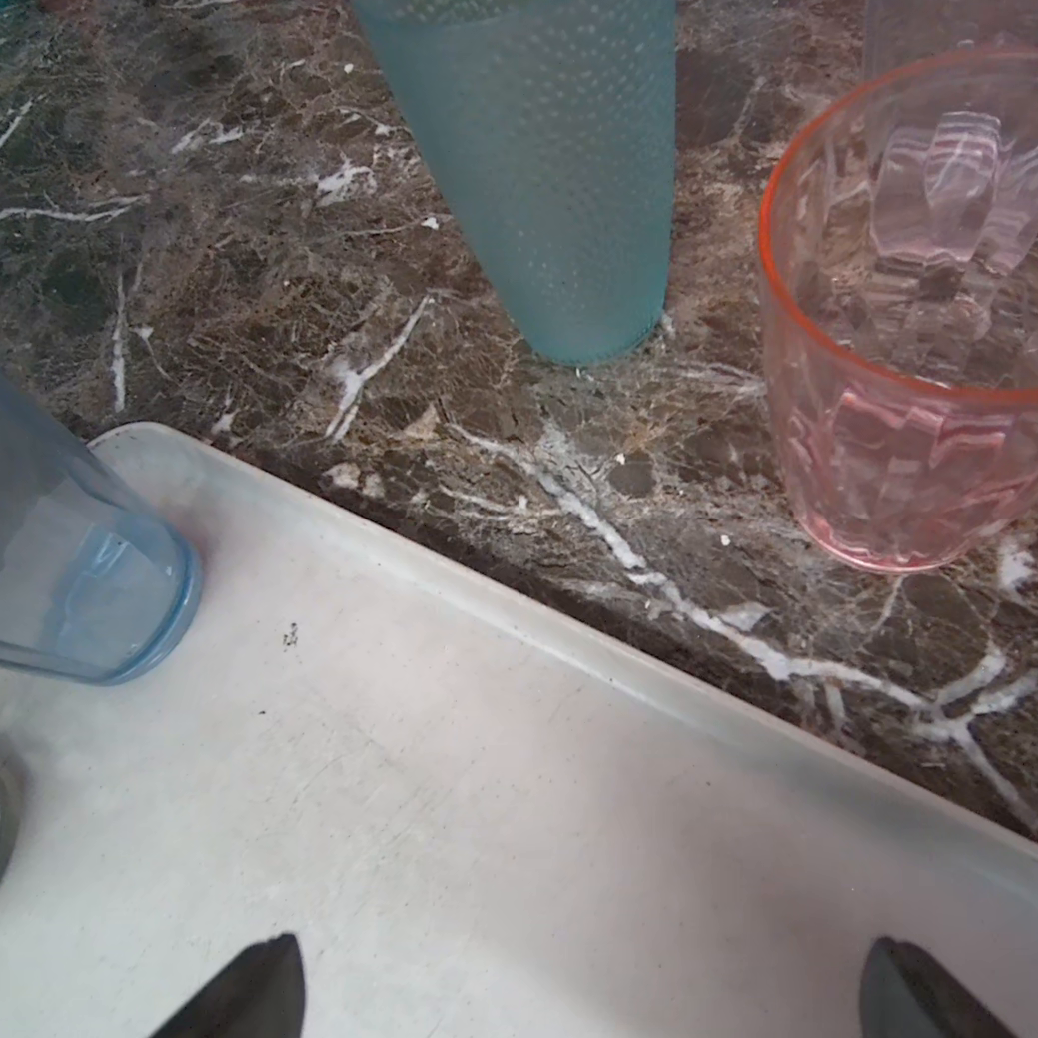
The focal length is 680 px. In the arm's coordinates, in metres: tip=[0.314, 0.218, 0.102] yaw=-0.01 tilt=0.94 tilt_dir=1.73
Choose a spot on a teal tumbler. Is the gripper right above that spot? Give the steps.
Teal tumbler: pixel (526, 64)
Where the gripper would land: (643, 967)
Offset right in the image ~ -0.005 m
Offset up in the image ~ 0.169 m
Image right, in the arm's axes = (cos(yaw), sin(yaw)) = (cos(-0.01), sin(-0.01)) = (1.000, -0.010)
Image up, in the arm's axes = (-sin(yaw), cos(yaw)) = (0.010, 1.000)
Move = offset right * image right + offset up * image up = -0.005 * (1.000, -0.010) + 0.169 * (0.010, 1.000) = (-0.003, 0.169) m
Target = tip + move = (0.314, 0.218) + (-0.003, 0.169) = (0.311, 0.387) m
Length of the move = sqrt((-0.003)**2 + 0.169**2) = 0.169 m
Lined up (within 0.02 m)? 0.169 >= 0.02, so no
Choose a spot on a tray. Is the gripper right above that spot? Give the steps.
Tray: pixel (586, 880)
Where the gripper would land: (643, 967)
Offset right in the image ~ -0.014 m
Offset up in the image ~ 0.019 m
Image right, in the arm's axes = (cos(yaw), sin(yaw)) = (cos(-0.01), sin(-0.01)) = (1.000, -0.010)
Image up, in the arm's axes = (-sin(yaw), cos(yaw)) = (0.010, 1.000)
Move = offset right * image right + offset up * image up = -0.014 * (1.000, -0.010) + 0.019 * (0.010, 1.000) = (-0.014, 0.019) m
Target = tip + move = (0.314, 0.218) + (-0.014, 0.019) = (0.300, 0.237) m
Length of the move = sqrt((-0.014)**2 + 0.019**2) = 0.024 m
Lined up (within 0.02 m)? 0.024 >= 0.02, so no
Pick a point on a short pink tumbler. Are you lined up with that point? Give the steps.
Short pink tumbler: pixel (1013, 222)
Where the gripper would land: (643, 967)
Offset right in the image ~ 0.103 m
Offset up in the image ~ 0.147 m
Image right, in the arm's axes = (cos(yaw), sin(yaw)) = (cos(-0.01), sin(-0.01)) = (1.000, -0.010)
Image up, in the arm's axes = (-sin(yaw), cos(yaw)) = (0.010, 1.000)
Move = offset right * image right + offset up * image up = 0.103 * (1.000, -0.010) + 0.147 * (0.010, 1.000) = (0.104, 0.146) m
Target = tip + move = (0.314, 0.218) + (0.104, 0.146) = (0.418, 0.364) m
Length of the move = sqrt(0.104**2 + 0.146**2) = 0.179 m
Lined up (within 0.02 m)? 0.179 >= 0.02, so no
